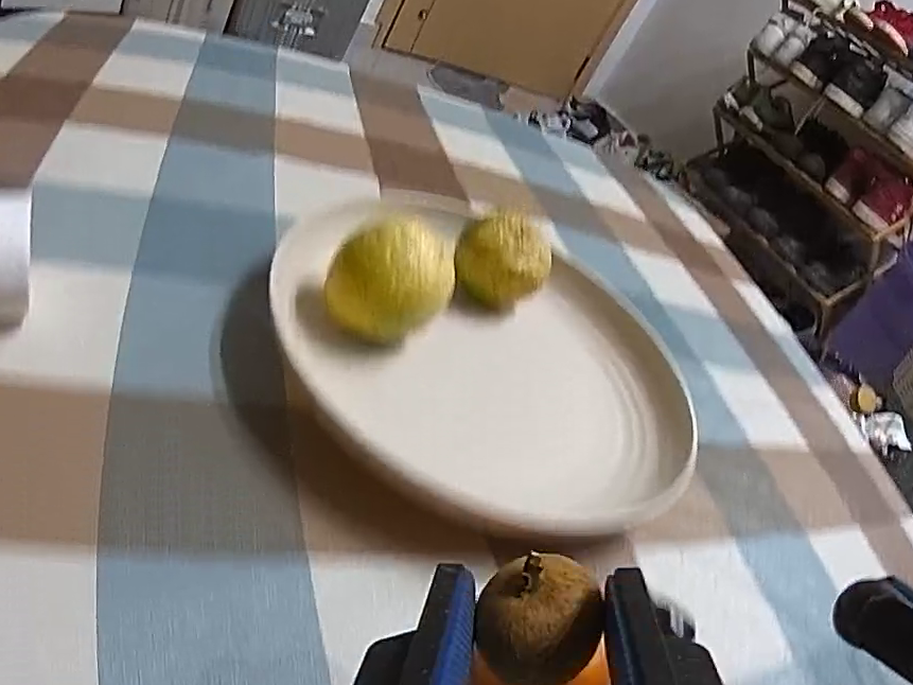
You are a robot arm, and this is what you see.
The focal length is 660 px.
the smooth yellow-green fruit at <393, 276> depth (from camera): 23.9 cm
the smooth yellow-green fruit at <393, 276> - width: 5.3 cm
